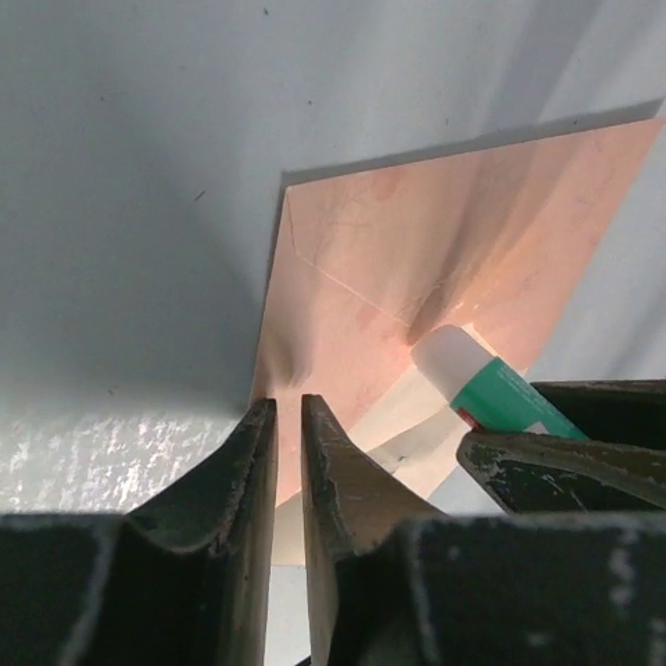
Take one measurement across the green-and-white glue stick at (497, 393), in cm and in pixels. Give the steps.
True size ≈ 1.8 cm
Edges: (470, 424), (516, 373)
Size in the image = √((516 − 470)² + (424 − 373)²) = 69 px
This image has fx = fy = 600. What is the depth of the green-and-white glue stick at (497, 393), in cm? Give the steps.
Depth = focal length × true size ÷ size in the image = 600 × 1.8 ÷ 69 = 15.7 cm
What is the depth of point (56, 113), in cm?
7.7
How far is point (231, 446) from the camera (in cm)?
10.8
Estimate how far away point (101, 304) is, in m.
0.100
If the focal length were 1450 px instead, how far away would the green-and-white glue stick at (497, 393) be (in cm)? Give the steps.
Depth = focal length × true size ÷ size in the image = 1450 × 1.8 ÷ 69 = 37.8 cm
